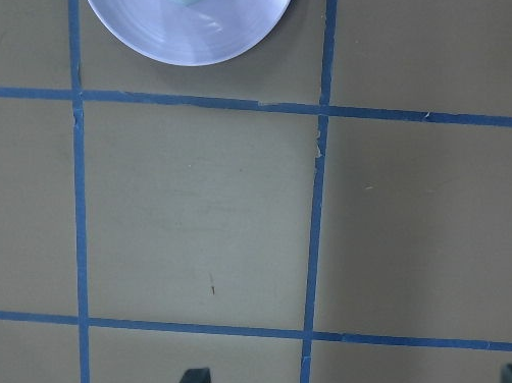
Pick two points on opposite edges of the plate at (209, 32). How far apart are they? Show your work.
Real size ≈ 16.7 cm
Edge pixels: (96, 13), (283, 13)
Apparent size = 283 − 96 = 187 px
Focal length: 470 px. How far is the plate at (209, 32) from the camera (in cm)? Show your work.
Depth = focal length × real size / apparent size = 470 × 16.7 / 187 = 42.0 cm
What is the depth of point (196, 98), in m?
0.463
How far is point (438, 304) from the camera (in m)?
0.505
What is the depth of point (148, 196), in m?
0.484
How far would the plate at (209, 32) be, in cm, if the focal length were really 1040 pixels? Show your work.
Depth = focal length × real size / apparent size = 1040 × 16.7 / 187 = 92.9 cm
